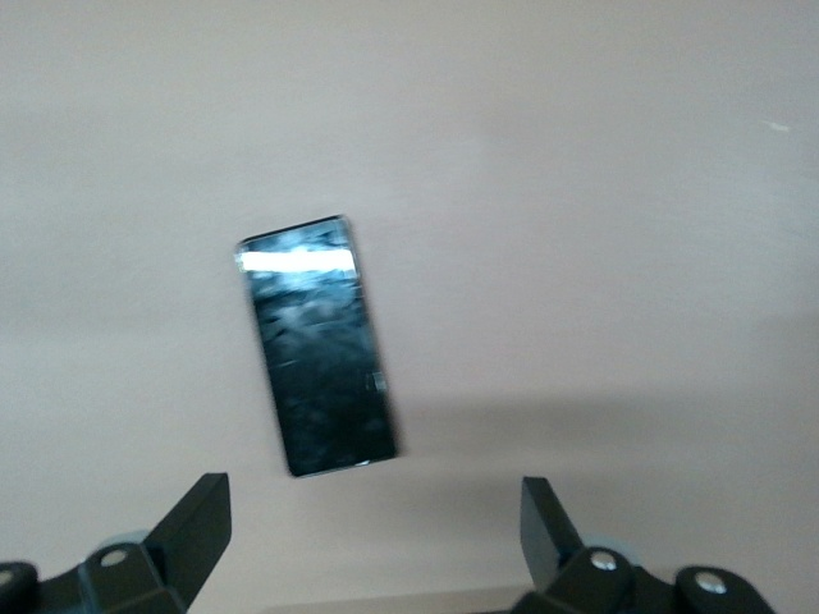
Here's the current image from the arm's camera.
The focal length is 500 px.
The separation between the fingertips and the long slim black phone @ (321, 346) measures 16.8 centimetres.
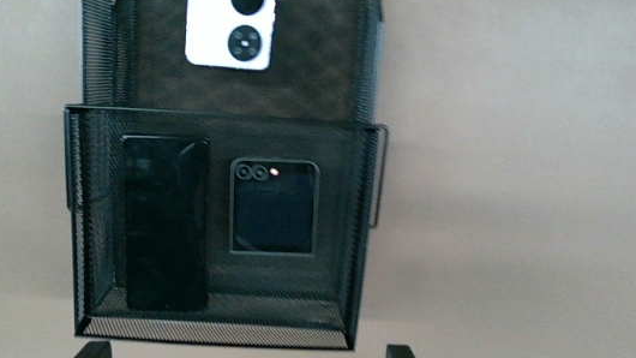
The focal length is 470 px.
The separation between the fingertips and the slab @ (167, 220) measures 24.7 centimetres.
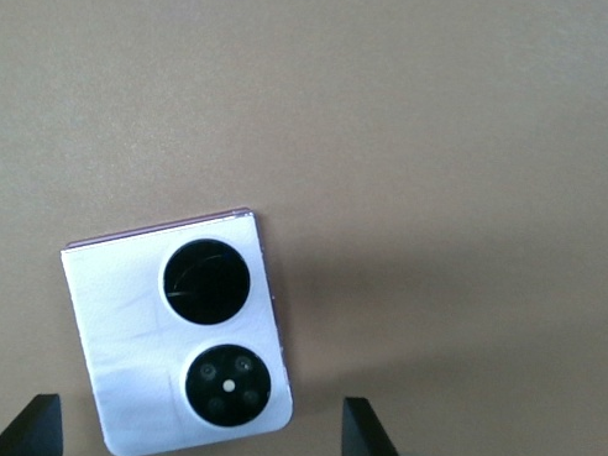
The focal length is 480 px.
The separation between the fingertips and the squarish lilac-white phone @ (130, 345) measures 3.8 centimetres.
